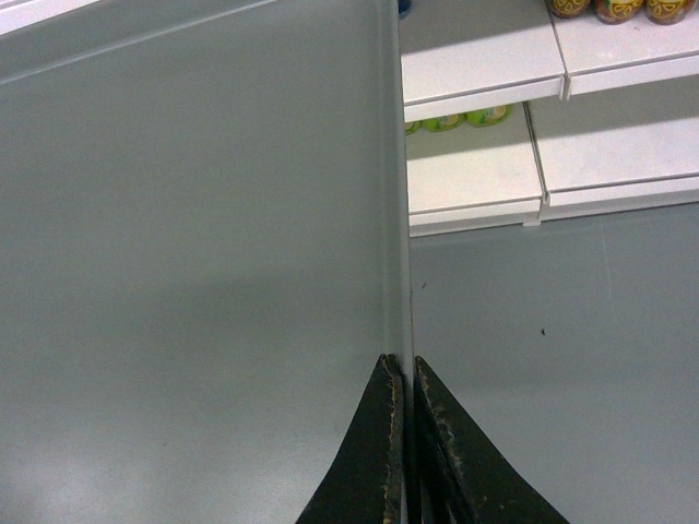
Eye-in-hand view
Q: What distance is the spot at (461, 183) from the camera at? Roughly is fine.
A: Close to 0.93 metres.
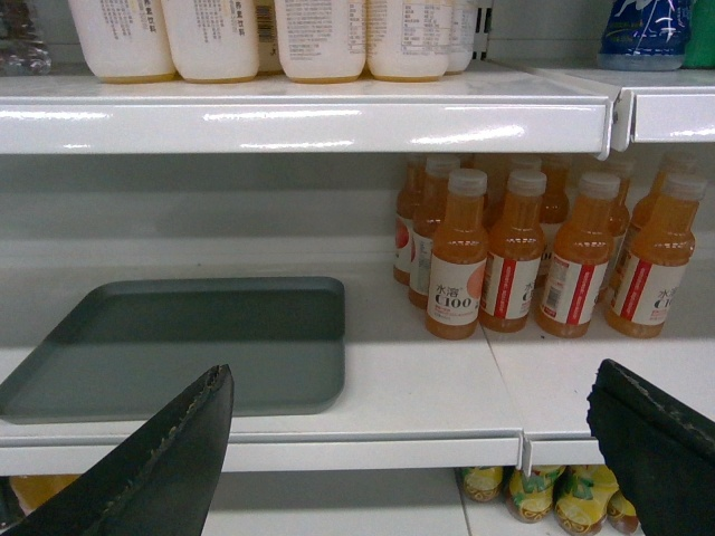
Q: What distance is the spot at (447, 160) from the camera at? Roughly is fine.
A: Close to 0.52 metres.
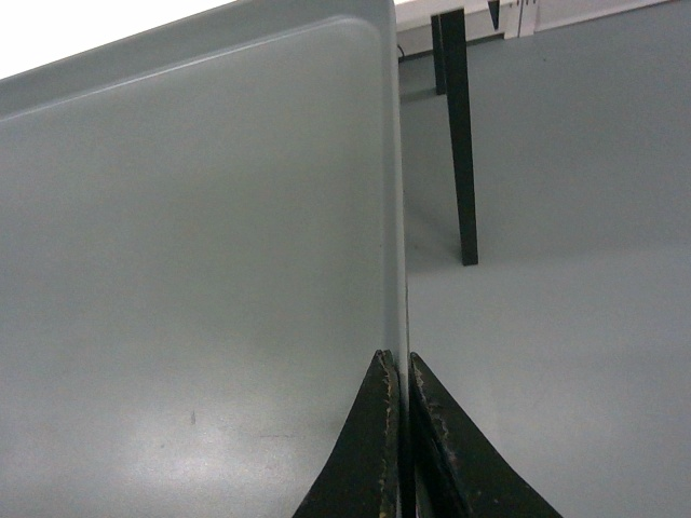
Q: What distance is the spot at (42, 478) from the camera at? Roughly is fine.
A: Close to 0.13 metres.
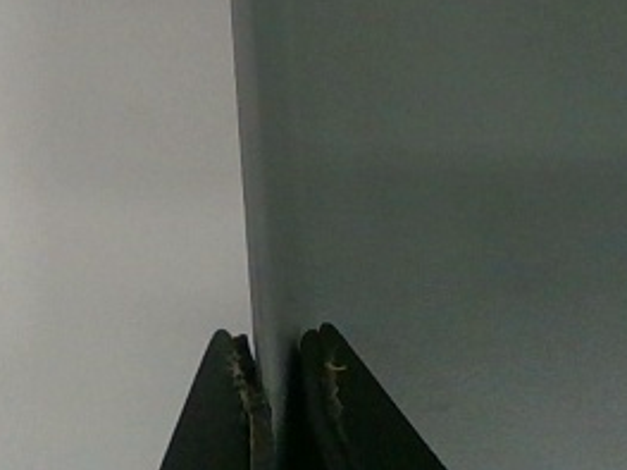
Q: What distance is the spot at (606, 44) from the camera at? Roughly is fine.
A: Close to 0.13 metres.
